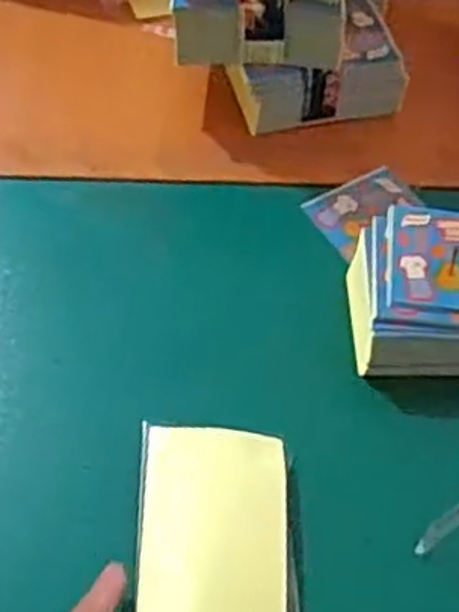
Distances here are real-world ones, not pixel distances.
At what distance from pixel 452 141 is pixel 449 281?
0.148 m

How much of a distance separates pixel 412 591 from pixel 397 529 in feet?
0.094

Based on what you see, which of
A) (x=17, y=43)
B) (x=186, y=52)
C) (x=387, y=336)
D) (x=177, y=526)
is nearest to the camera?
(x=177, y=526)

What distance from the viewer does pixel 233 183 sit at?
1.649 ft

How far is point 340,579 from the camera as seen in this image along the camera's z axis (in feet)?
1.247

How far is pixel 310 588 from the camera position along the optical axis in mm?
377

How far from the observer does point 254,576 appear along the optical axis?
36.4 cm

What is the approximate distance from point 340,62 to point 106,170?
0.474 ft

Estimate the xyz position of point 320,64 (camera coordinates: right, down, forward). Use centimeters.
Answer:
(5.0, -13.4, 49.8)

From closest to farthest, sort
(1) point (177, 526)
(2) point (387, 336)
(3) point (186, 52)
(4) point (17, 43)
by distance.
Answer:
(1) point (177, 526)
(2) point (387, 336)
(3) point (186, 52)
(4) point (17, 43)

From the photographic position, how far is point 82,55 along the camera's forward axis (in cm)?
55.3

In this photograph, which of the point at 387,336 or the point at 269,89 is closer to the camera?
the point at 387,336

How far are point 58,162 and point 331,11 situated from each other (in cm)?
17.1

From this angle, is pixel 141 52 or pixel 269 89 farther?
pixel 141 52

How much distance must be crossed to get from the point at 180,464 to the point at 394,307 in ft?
0.401

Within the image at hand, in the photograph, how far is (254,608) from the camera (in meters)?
0.357

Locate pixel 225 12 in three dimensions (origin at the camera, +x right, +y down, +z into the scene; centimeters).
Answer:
(-0.2, -15.7, 47.8)

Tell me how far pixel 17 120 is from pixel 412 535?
0.318 m

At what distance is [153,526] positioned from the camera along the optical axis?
0.371 meters

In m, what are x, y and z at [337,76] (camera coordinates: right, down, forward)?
(0.061, -0.130, 0.508)

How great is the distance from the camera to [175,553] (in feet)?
1.199

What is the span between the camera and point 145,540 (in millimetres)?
368

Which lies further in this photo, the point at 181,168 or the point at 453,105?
the point at 453,105
